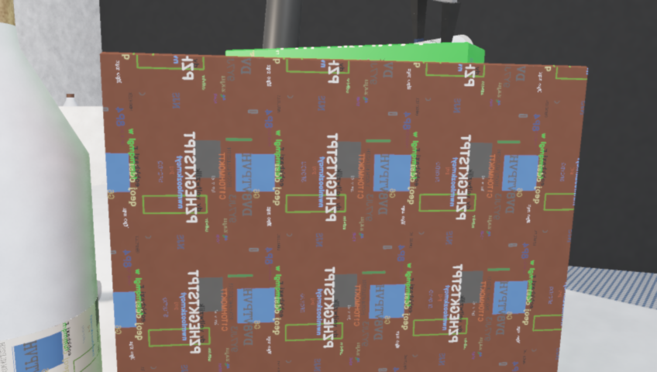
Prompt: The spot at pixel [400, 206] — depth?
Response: Its depth is about 0.233 metres.

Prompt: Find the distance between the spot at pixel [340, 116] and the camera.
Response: Close to 0.223 metres.

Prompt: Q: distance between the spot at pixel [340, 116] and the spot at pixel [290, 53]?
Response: About 0.210 metres apart.

